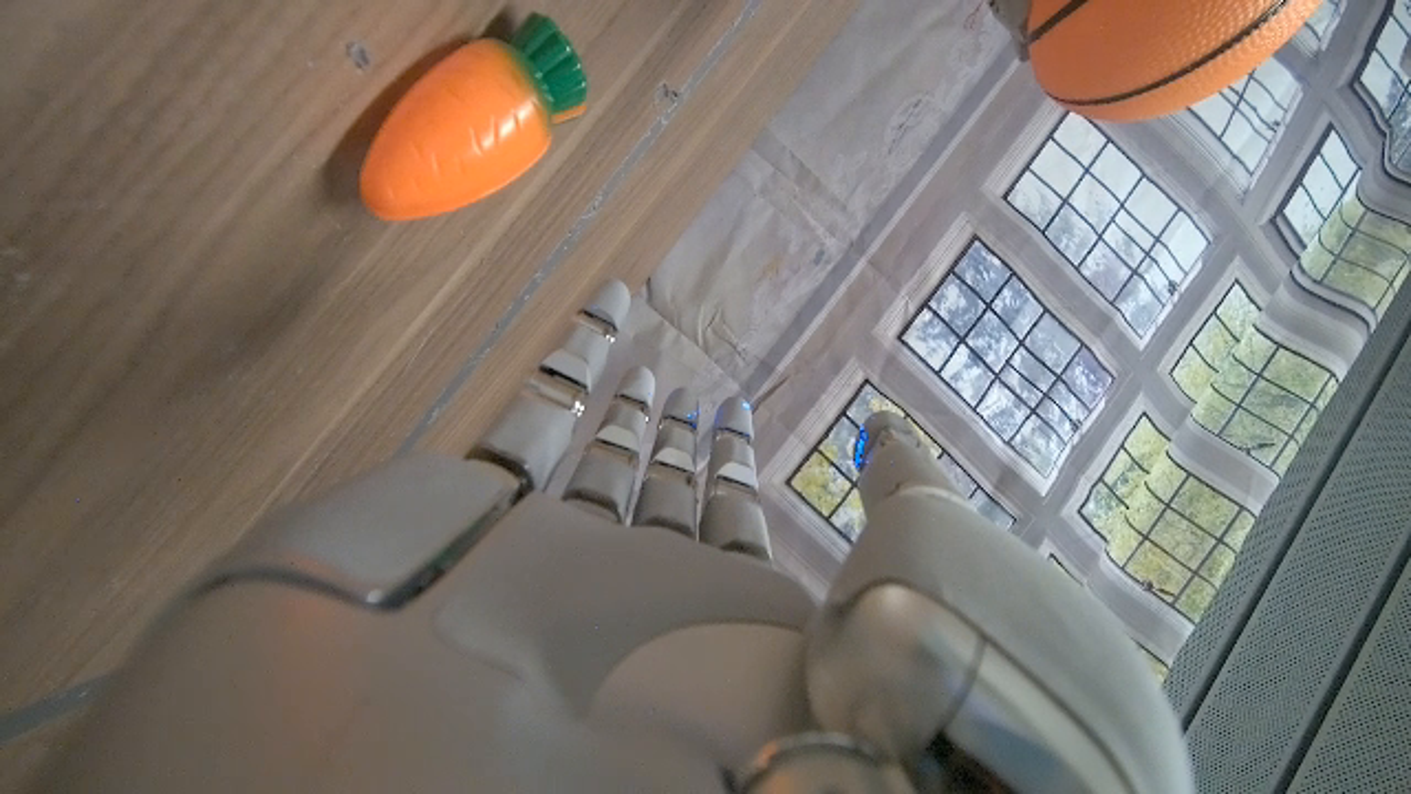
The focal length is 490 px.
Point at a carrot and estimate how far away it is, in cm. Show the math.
Pixel: (464, 135)
Edge pixels: (365, 204), (571, 49)
Span in the image = √((571 − 365)² + (204 − 49)²) = 258 px
True span ≈ 9.1 cm
Distance = focal length × true span / span in the image = 490 × 9.1 / 258 = 17.3 cm
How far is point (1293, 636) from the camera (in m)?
1.106
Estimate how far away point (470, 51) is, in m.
0.167
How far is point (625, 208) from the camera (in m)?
0.405
